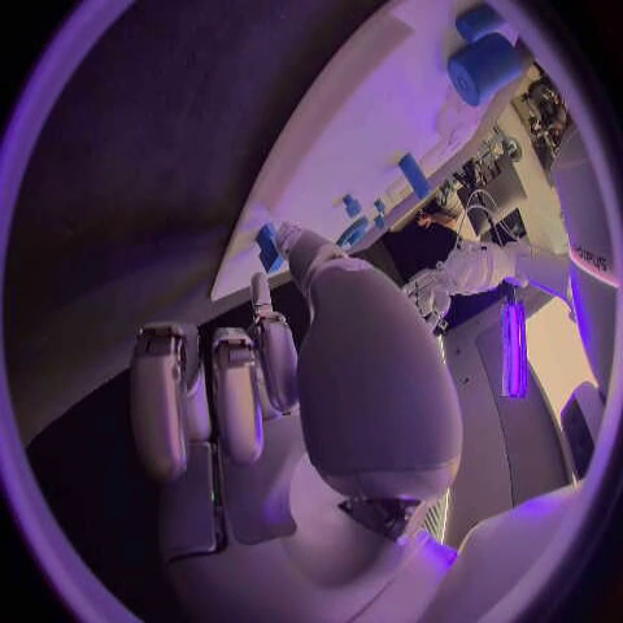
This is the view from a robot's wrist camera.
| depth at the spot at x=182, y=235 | 83 mm |
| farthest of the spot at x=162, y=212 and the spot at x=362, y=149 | the spot at x=362, y=149 |
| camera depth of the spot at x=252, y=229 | 114 mm |
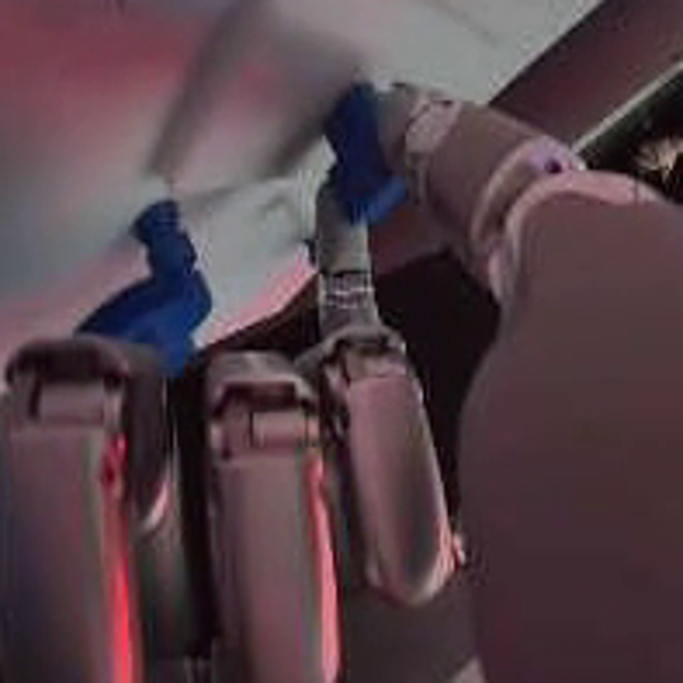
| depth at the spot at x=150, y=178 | 115 mm |
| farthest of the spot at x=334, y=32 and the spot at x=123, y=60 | the spot at x=334, y=32 |
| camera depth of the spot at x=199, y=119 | 100 mm |
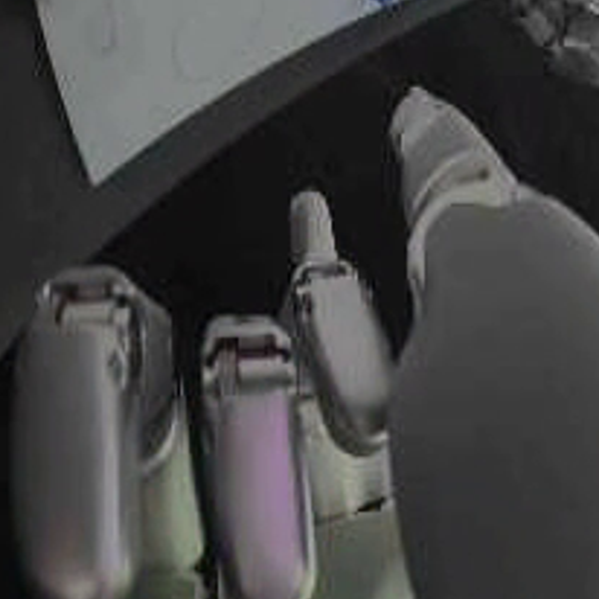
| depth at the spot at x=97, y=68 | 161 mm |
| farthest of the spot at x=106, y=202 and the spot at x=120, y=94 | the spot at x=106, y=202 |
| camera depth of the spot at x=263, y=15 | 220 mm |
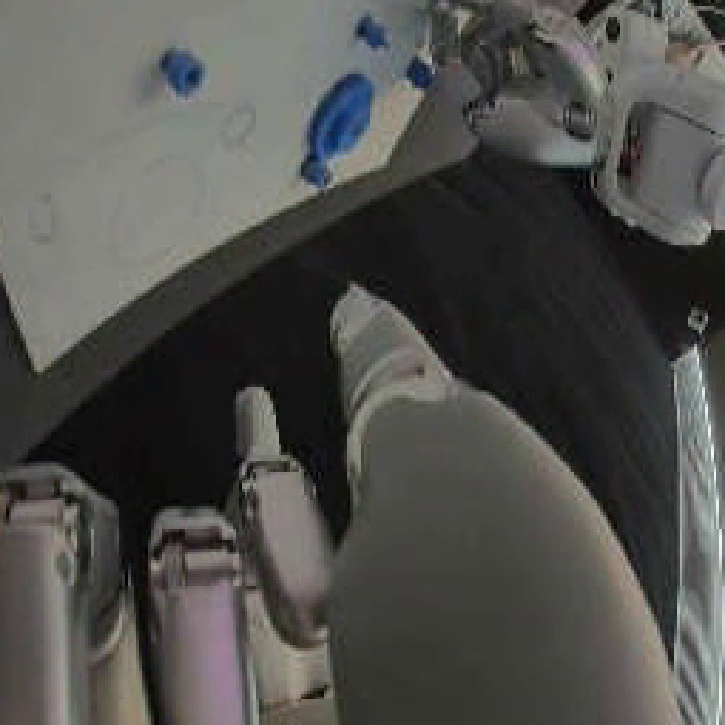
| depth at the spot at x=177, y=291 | 291 mm |
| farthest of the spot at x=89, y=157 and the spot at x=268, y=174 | the spot at x=268, y=174 |
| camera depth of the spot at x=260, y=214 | 301 mm |
